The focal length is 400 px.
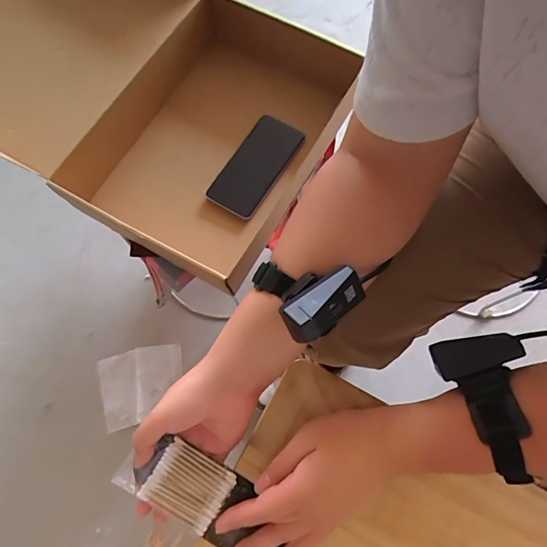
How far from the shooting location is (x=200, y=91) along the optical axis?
0.577 metres

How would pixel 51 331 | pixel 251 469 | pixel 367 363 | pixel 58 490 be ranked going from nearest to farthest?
pixel 251 469
pixel 367 363
pixel 58 490
pixel 51 331

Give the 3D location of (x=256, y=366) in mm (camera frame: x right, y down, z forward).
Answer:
(-15, 82, 350)

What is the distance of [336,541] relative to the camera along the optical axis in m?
0.364

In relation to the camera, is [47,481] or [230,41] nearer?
[230,41]

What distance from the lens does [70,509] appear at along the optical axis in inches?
32.83

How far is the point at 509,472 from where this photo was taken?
317mm

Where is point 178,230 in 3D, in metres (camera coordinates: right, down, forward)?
(-0.144, -0.067, 0.608)

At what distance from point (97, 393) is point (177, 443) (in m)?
0.596

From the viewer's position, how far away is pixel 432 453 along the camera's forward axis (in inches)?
12.74

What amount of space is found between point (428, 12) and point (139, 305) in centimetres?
82.6

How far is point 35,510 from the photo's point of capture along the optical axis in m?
0.831

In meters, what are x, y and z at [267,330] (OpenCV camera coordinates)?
(-0.005, 0.050, 0.350)

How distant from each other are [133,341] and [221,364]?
0.638 meters

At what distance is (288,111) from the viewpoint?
2.083 feet

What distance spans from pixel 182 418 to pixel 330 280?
0.177 m

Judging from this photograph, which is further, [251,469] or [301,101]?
[301,101]

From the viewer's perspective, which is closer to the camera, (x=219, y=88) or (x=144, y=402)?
(x=219, y=88)

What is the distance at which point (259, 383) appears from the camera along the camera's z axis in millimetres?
352

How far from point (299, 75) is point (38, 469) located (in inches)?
36.39

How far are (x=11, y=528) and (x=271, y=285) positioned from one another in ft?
2.867

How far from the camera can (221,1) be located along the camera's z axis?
1.737ft

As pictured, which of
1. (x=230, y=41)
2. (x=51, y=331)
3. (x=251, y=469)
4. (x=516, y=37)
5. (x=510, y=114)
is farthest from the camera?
(x=51, y=331)
